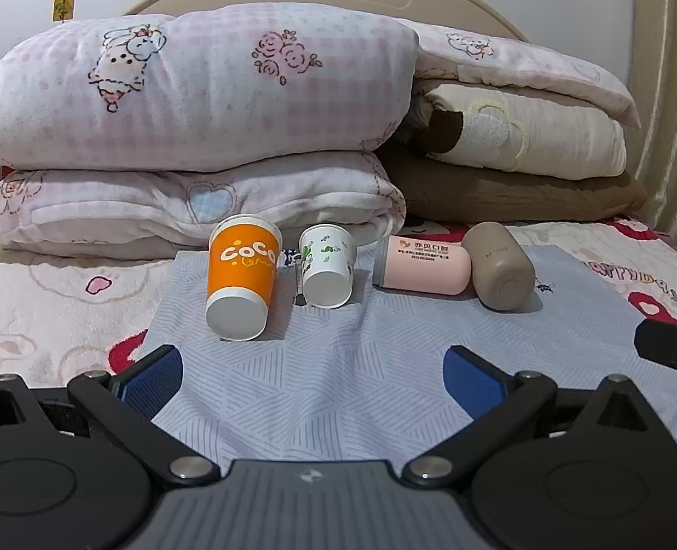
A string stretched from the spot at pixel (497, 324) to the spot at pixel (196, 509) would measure 43 centimeters.
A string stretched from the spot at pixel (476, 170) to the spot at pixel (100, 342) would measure 64 centimeters.
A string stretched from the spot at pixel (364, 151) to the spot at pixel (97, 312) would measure 44 centimeters.
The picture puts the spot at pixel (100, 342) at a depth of 38 centimeters.
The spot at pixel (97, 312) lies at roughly 42 centimeters from the camera.
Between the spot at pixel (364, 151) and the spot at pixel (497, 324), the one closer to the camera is the spot at pixel (497, 324).
